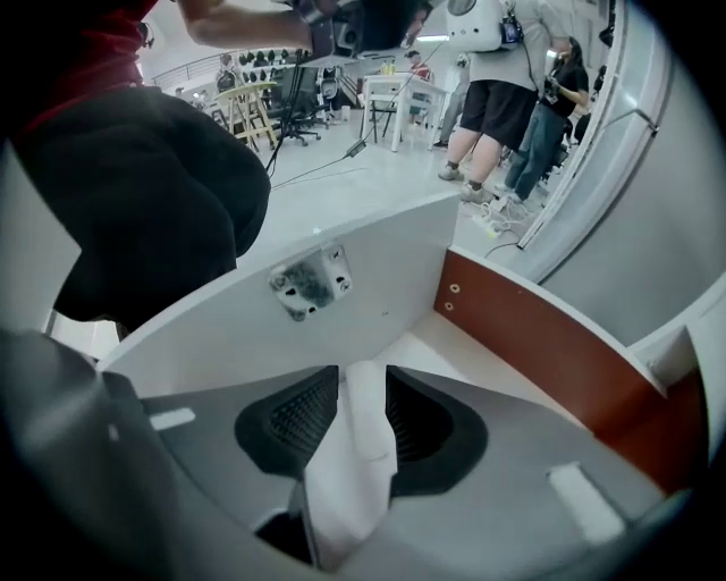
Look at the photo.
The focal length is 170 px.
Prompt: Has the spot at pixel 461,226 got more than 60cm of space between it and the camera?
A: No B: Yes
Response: B

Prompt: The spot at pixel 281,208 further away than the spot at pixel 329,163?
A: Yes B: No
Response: B

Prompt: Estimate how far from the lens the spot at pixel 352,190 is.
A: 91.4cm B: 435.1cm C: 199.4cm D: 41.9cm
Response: A

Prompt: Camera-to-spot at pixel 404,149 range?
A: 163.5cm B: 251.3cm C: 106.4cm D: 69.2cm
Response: A

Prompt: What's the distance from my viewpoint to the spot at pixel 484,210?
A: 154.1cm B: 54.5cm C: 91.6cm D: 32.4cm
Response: C

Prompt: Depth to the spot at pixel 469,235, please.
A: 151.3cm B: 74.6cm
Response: B

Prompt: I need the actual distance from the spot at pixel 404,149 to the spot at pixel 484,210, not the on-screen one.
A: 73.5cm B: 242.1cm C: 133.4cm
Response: C

